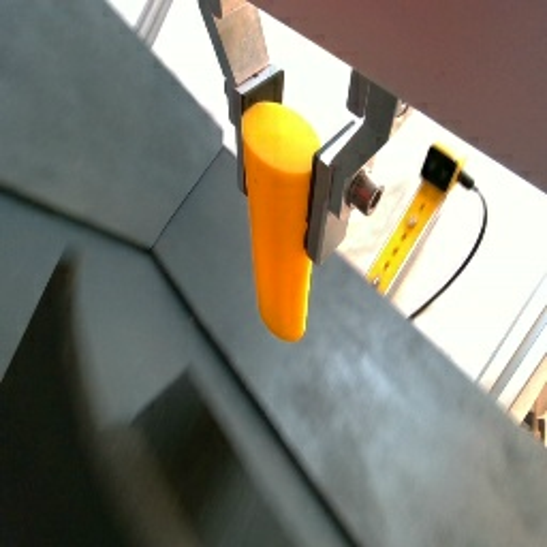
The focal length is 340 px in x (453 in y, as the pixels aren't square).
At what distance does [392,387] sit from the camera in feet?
1.13

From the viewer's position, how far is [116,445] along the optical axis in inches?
6.77

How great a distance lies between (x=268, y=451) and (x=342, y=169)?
23.3 cm

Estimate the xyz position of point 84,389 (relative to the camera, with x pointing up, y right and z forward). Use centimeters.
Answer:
(-2.7, -5.8, 10.6)

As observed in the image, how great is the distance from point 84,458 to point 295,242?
0.09 m

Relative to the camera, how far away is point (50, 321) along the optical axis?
117mm

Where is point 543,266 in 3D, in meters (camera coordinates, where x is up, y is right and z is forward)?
(0.009, 0.355, 0.426)

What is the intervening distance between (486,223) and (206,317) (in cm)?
36.6

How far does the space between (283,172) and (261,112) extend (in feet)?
0.08

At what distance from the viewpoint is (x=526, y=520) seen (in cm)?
28.8

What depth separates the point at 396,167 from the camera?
529mm

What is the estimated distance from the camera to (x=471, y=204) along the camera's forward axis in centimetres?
48.3

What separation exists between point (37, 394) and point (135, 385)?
0.12m

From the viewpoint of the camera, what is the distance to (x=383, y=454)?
1.004 feet

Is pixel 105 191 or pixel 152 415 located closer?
pixel 152 415

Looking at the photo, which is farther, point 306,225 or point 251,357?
point 251,357

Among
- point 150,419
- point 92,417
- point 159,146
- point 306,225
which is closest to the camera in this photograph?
point 92,417

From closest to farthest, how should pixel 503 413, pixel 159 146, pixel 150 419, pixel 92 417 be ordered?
1. pixel 92 417
2. pixel 150 419
3. pixel 503 413
4. pixel 159 146

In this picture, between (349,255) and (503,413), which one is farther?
(349,255)

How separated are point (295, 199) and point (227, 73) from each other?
45 mm

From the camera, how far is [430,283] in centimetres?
49.1

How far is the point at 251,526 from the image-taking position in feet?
0.55

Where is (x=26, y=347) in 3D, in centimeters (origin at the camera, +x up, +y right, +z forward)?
(-2.0, -8.8, 12.1)
